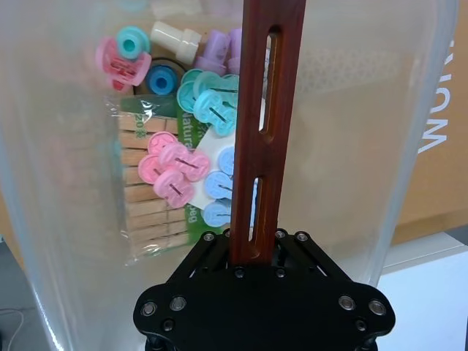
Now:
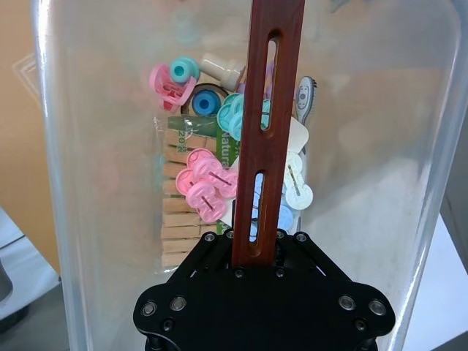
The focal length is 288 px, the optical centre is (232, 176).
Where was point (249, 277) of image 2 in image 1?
on the gripper
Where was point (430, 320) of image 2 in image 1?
out of view
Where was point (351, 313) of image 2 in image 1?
on the gripper
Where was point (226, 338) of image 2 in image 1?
on the gripper
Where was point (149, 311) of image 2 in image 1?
on the gripper
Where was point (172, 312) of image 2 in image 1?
on the gripper
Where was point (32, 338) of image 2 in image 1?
out of view
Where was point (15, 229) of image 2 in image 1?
out of view
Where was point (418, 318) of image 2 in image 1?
out of view
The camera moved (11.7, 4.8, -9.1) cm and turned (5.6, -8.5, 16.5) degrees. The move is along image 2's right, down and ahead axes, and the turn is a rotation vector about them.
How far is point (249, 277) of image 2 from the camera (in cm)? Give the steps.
Same point in image 1: it moves with the camera, so can't triangulate
Depth by eye: about 12.0 cm
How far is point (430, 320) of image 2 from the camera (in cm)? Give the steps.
Same point in image 1: out of view, so can't triangulate
Depth by eye: about 45.4 cm
